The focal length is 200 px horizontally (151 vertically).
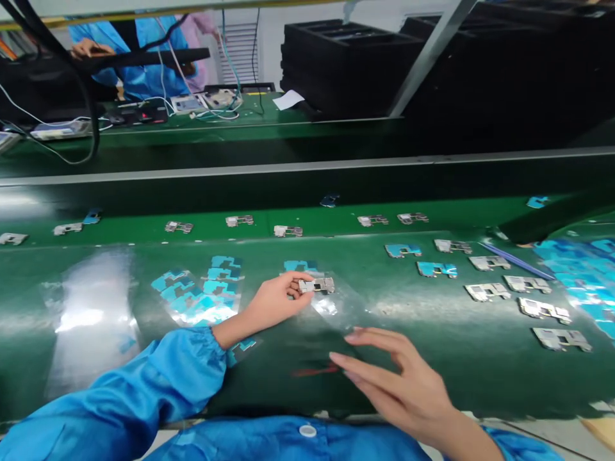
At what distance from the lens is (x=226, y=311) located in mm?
352

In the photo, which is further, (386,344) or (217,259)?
(217,259)

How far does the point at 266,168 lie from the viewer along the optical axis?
29.77 inches

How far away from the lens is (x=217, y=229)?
18.27 inches

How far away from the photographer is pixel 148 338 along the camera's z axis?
299mm

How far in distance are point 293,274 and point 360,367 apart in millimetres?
178

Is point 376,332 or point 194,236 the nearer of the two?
point 376,332

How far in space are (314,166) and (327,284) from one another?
1.750 feet

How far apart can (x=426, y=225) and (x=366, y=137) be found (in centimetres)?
62.1

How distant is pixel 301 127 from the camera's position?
84.2 centimetres

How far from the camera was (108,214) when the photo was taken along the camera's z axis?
61.2cm

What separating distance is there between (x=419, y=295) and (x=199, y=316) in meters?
0.420

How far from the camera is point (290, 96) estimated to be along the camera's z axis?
874mm

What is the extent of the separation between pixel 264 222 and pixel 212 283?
0.224 metres

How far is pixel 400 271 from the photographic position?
47.7 cm

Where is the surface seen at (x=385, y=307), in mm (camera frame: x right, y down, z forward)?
(135, 188, 418)

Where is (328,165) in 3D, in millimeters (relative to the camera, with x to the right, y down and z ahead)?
(60, -289, 733)

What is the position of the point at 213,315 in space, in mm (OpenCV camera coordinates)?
(-173, 209, 343)

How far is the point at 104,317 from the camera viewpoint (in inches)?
11.67

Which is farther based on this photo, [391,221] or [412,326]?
[391,221]

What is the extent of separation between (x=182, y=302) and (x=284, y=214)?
1.152 feet
